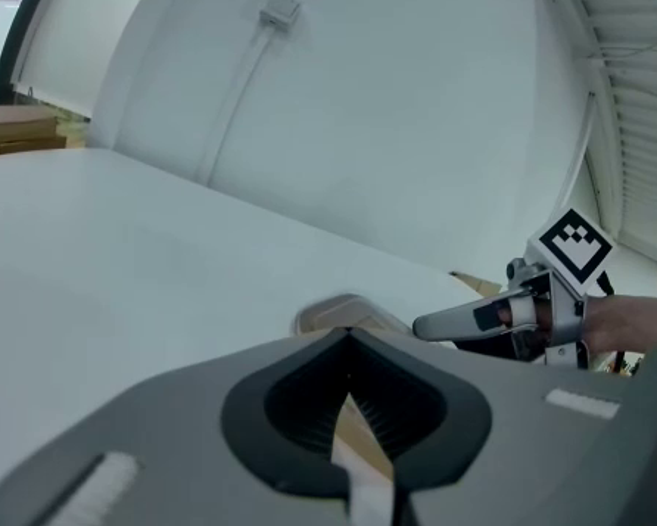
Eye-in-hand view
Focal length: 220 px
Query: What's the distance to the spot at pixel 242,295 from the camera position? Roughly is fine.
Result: 12in
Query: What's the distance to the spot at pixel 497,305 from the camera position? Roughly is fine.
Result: 6in
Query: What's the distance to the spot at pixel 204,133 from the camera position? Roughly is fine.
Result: 19in
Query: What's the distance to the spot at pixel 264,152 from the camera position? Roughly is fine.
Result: 22in
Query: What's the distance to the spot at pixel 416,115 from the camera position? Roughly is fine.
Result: 23in
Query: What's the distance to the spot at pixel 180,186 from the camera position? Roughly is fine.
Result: 18in
